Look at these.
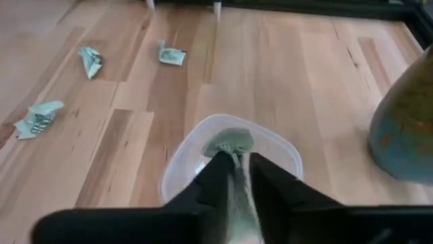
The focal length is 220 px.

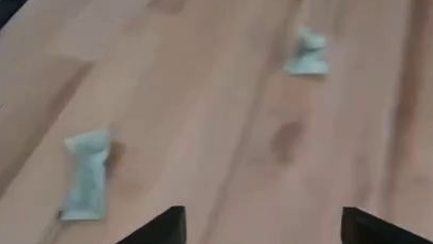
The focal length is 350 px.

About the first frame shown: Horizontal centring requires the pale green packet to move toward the right.
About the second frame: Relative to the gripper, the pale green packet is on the left.
